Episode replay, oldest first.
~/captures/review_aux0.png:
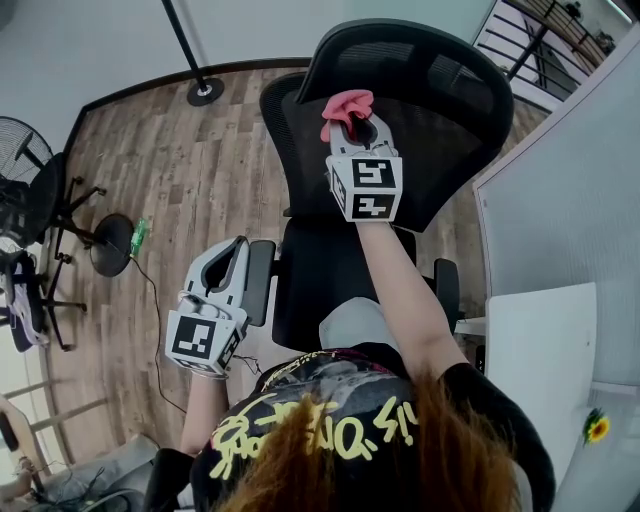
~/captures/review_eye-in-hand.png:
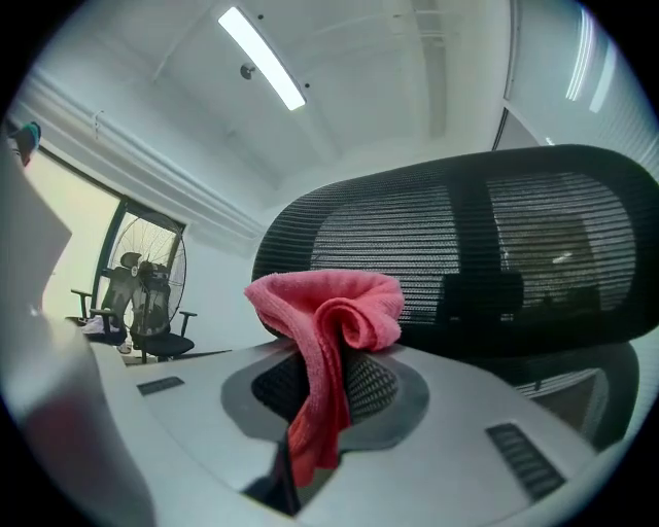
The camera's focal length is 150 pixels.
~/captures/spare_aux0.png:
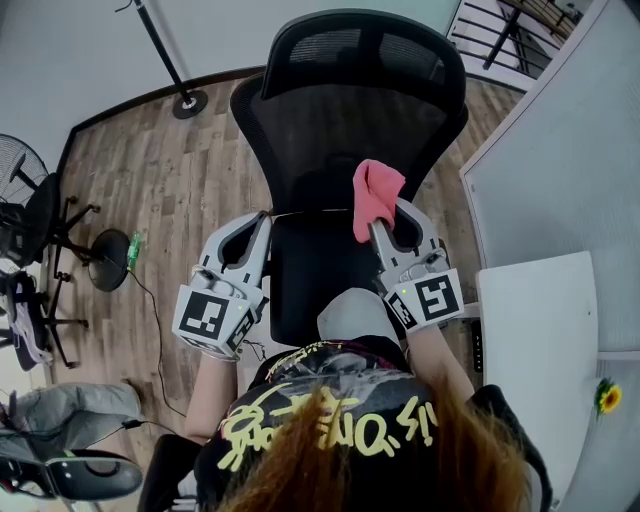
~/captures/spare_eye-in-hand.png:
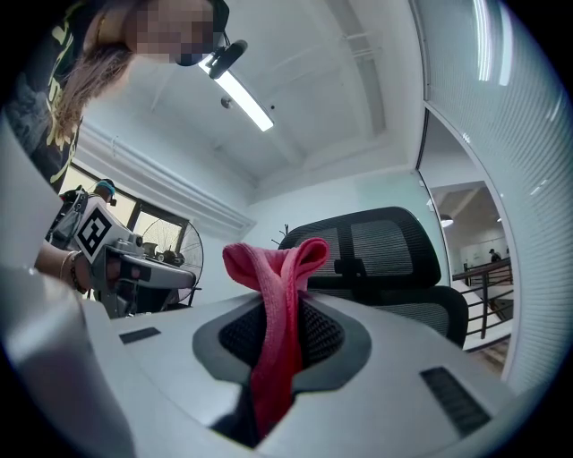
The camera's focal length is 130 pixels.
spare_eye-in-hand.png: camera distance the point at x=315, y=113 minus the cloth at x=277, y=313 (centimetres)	178
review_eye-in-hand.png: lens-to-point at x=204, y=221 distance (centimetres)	182
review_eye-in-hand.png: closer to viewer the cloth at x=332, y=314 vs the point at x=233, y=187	cloth at x=332, y=314
